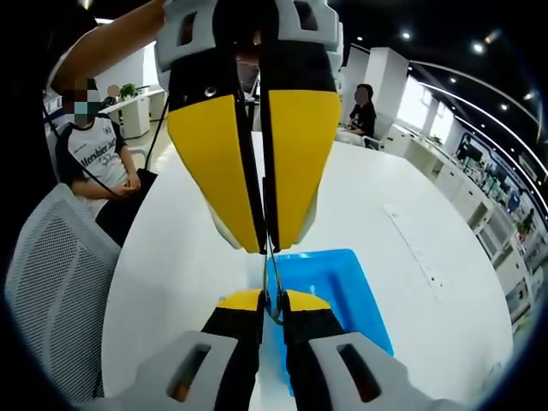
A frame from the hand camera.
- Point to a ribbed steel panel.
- no ribbed steel panel in view
- Less than 30 cm from the camera: is that where the container at x=342, y=283 is?
- yes
- Which of pixel x=288, y=183 or pixel x=419, y=255 is the shorter distance from the camera?
- pixel x=288, y=183
- How far is pixel x=371, y=134 from where the picture was taken?
- 186.8 cm
